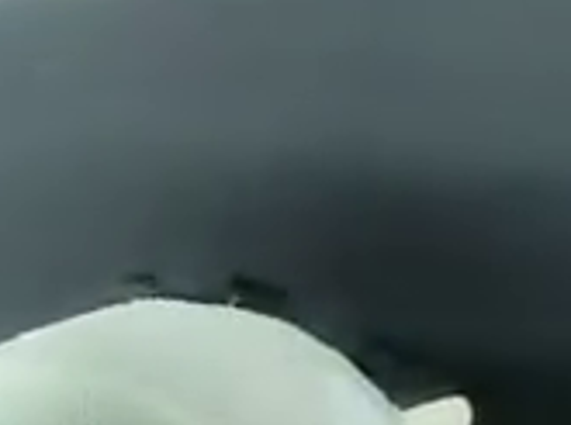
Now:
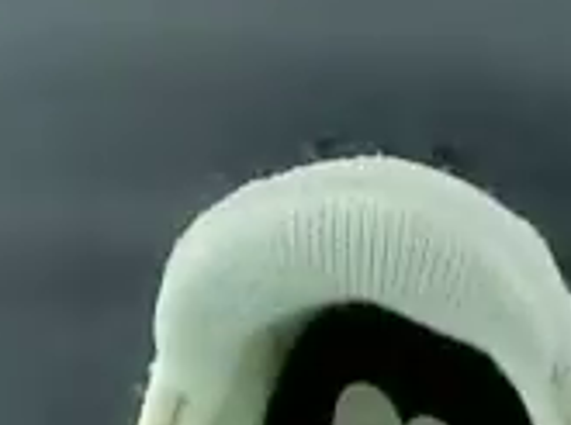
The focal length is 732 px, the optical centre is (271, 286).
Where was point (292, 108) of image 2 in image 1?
[152, 228]
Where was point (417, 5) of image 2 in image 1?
[271, 108]
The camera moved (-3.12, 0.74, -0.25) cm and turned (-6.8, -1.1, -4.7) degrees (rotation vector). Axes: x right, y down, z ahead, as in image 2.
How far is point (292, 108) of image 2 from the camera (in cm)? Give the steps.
Match in image 1: (152, 228)
Lens distortion: small
Corrected for the turn = (152, 228) rotated by (6.8, 1.1, 4.7) degrees = (173, 131)
Shift in x = 173 - 292 = -119 px
Pixels from centre = 173 - 271 = -98 px
Depth = (focal length * move right - pixels from centre * move ahead) / shift = (732 * (-3.12) - (-98) * (-0.25)) / (-119) = (-2283.84 - 24.5) / (-119) = -2308.34 / (-119) = 19.4 cm
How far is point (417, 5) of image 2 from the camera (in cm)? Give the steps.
Match in image 1: (271, 108)
Lens distortion: too large to triangulate
Estimated depth ≈ 18.6 cm
